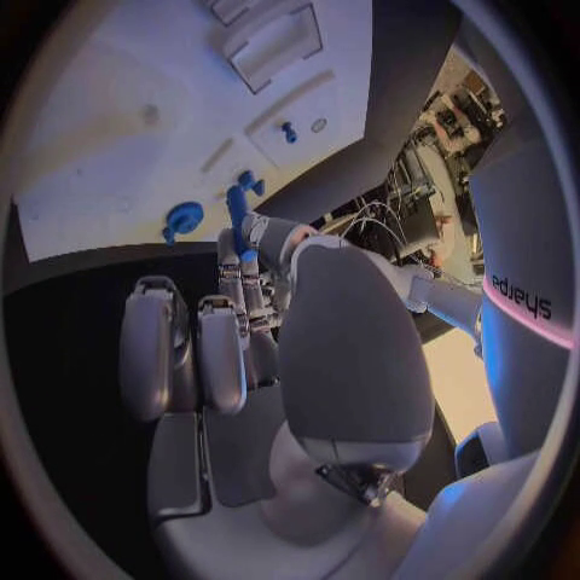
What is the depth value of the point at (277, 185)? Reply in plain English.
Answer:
The point at (277, 185) is at a depth of 29.5 centimeters.
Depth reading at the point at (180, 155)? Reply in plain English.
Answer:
Relative to the camera, the point at (180, 155) sits at a depth of 13.0 centimeters.
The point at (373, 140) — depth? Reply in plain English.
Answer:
The depth of the point at (373, 140) is 26.0 centimeters.
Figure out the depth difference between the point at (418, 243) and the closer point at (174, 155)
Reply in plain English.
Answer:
The depth of the point at (418, 243) exceeds that of the point at (174, 155) by 109.6 centimeters.
